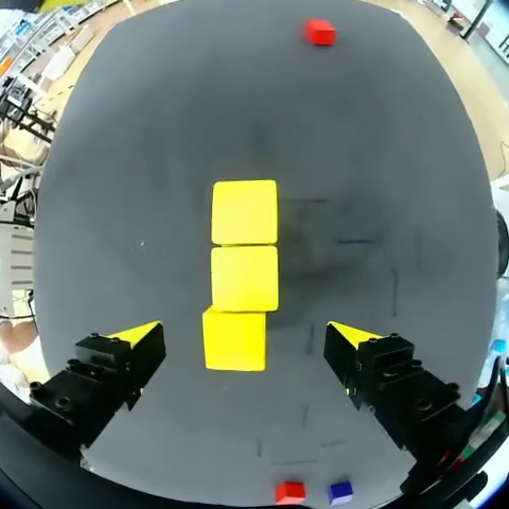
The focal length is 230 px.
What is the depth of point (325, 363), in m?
0.180
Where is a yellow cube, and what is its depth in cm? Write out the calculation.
Position in the image: (244, 204)
Endpoints: (212, 212), (277, 212)
Apparent span = 277 − 212 = 65 px
Physical span ≈ 3.0 cm
Distance = focal length × physical span / apparent span = 230 × 3.0 / 65 = 10.6 cm
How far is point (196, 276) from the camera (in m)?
0.193
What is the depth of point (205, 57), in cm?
20.9
